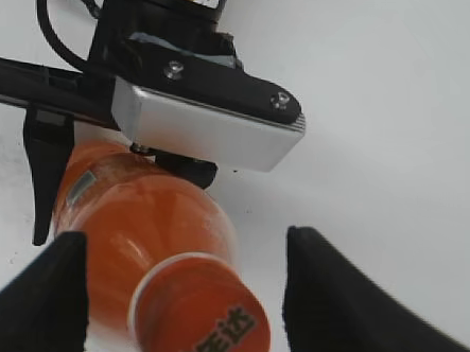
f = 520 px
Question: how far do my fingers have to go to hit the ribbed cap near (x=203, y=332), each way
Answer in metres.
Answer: 0.002 meters right / 0.006 meters down / 0.014 meters back

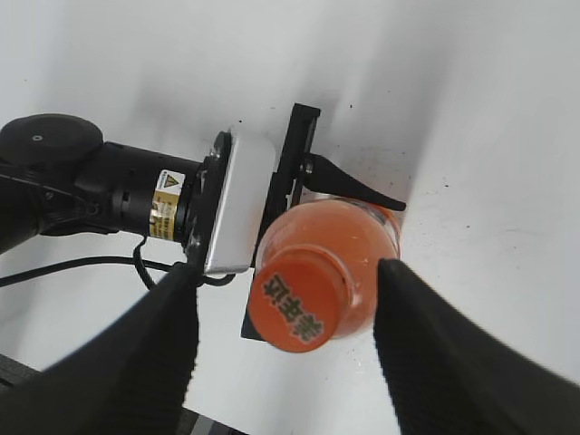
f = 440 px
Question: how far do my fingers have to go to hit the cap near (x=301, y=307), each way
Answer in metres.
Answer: 0.004 meters right / 0.009 meters down / 0.006 meters forward

